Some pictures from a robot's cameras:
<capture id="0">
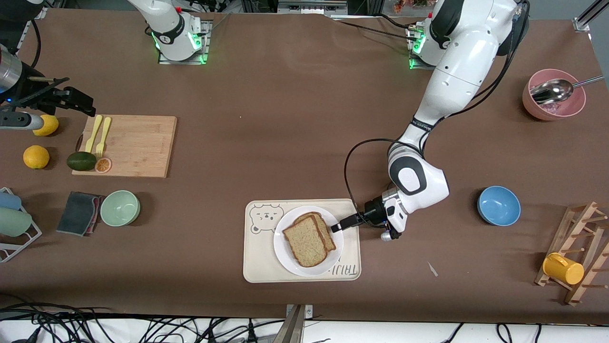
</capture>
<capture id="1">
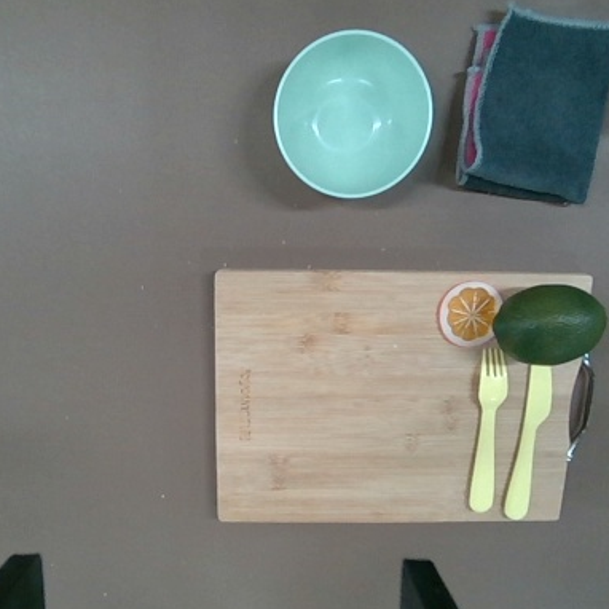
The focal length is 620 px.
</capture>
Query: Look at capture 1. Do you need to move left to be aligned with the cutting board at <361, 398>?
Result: no
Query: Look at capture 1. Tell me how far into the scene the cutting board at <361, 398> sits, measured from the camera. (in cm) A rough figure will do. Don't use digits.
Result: fifty-six centimetres
